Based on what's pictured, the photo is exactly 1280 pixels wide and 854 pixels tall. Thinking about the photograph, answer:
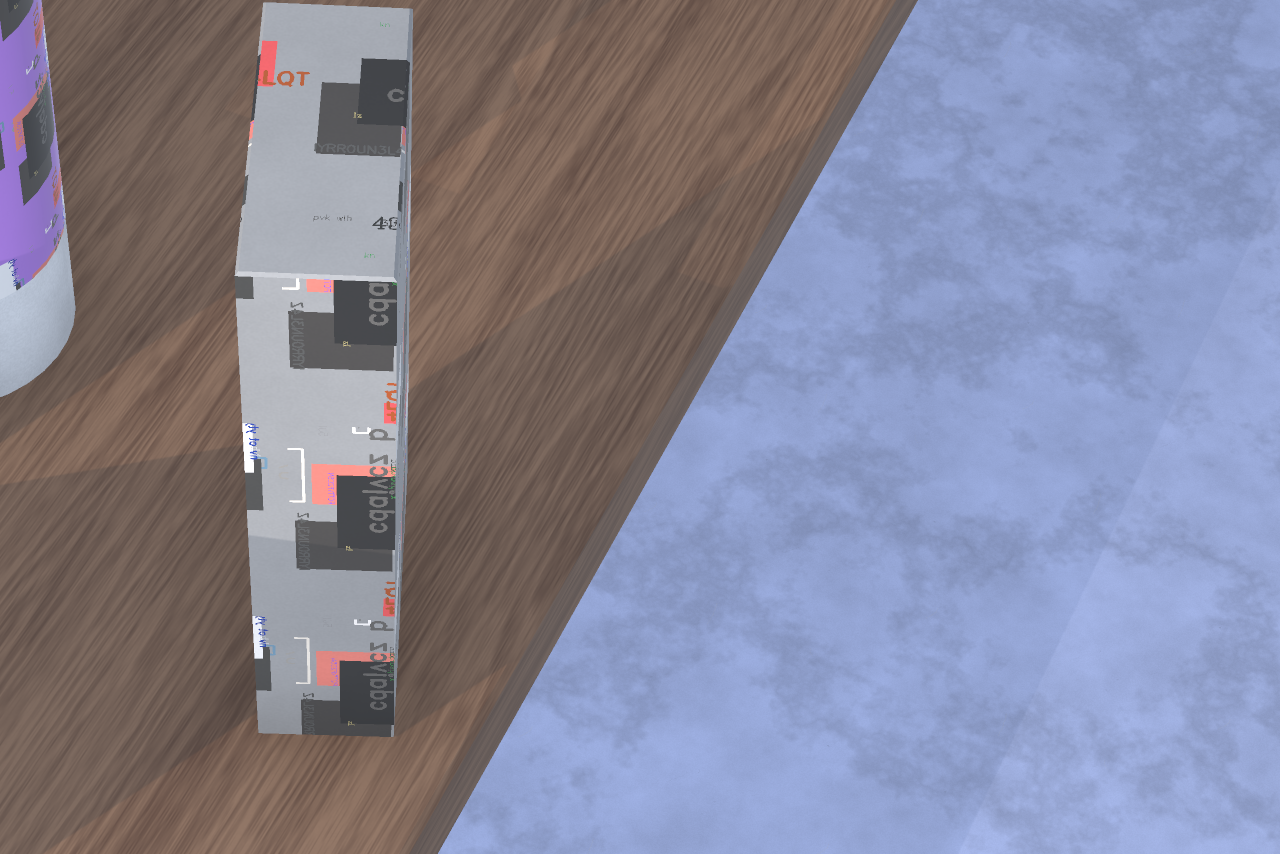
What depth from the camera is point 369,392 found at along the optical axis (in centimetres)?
71.2

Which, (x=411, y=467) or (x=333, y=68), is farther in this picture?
(x=411, y=467)

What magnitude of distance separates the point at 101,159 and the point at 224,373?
0.098m

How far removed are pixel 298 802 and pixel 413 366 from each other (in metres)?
0.157

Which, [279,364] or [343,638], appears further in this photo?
[343,638]

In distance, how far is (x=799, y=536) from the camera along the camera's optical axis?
206.7 cm

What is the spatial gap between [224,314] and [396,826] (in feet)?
0.620

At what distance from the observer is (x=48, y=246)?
868 mm

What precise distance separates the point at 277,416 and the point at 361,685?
0.111 m

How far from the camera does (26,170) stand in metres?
0.837

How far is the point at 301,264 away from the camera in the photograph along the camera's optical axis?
0.684 metres

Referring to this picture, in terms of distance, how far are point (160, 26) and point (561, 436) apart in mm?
215

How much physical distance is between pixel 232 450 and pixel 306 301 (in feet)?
0.664

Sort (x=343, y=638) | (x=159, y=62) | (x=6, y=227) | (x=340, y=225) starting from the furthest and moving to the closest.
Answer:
(x=159, y=62), (x=6, y=227), (x=343, y=638), (x=340, y=225)

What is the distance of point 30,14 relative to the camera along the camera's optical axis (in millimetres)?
807

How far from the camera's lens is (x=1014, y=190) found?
2295mm

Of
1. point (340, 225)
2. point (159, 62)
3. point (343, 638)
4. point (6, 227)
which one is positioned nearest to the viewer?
point (340, 225)

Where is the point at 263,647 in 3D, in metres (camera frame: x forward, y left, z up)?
(0.789, 0.098, -0.057)

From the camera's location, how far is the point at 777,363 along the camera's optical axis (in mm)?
2167

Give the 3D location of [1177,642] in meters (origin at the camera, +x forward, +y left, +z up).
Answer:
(2.030, -0.359, -0.144)

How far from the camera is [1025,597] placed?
2046mm

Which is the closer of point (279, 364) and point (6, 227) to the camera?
point (279, 364)

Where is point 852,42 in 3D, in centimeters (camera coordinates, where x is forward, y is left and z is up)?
(101.3, -7.1, 12.8)
